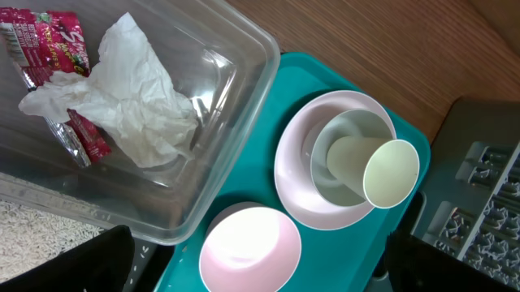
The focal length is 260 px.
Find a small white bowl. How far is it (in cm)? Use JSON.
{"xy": [252, 246], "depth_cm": 33.9}
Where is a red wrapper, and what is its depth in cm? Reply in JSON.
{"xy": [42, 36], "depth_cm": 22.0}
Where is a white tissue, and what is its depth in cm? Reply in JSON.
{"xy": [127, 98], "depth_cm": 24.1}
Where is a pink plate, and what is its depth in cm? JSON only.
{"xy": [317, 213], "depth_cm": 36.2}
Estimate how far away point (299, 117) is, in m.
0.315
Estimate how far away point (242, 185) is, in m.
0.329
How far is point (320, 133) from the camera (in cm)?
31.7
